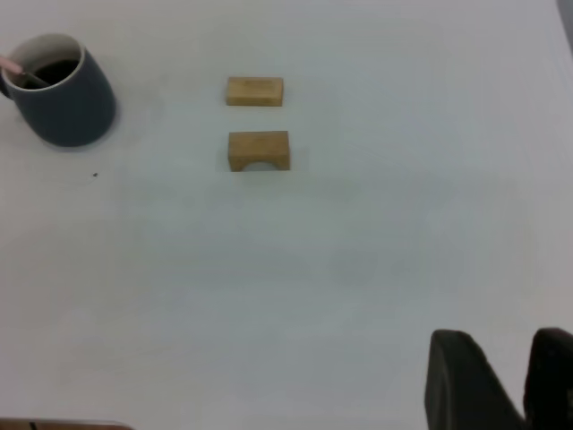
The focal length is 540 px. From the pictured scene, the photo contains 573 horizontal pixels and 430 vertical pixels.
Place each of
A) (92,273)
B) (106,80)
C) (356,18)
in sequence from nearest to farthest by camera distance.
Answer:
(92,273)
(106,80)
(356,18)

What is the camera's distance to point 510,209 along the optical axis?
54.0 centimetres

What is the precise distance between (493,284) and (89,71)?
0.439m

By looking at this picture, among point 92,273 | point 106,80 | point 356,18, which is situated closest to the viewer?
point 92,273

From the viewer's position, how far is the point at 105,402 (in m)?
0.453

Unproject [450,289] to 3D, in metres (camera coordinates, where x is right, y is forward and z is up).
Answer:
(0.154, 0.498, -0.064)

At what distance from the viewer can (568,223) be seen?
531 millimetres

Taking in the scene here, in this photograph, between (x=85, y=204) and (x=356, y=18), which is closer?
(x=85, y=204)

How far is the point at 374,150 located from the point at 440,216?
99 millimetres

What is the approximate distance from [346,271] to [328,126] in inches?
6.86

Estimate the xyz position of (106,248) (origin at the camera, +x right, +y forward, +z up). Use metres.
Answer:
(-0.168, 0.525, -0.028)

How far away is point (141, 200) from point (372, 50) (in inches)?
12.79

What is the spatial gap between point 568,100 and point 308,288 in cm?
36.8

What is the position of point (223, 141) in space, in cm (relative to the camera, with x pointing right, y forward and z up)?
(-6.3, 58.7, 8.4)

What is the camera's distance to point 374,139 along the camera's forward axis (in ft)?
1.924

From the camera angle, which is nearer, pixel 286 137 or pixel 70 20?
pixel 286 137

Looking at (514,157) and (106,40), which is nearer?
(514,157)

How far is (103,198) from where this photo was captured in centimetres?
55.4

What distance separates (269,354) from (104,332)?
14.7 cm

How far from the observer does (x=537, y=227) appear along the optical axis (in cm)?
52.9

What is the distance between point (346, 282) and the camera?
0.503m

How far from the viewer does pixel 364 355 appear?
0.469 meters

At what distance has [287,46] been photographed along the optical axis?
2.161 ft
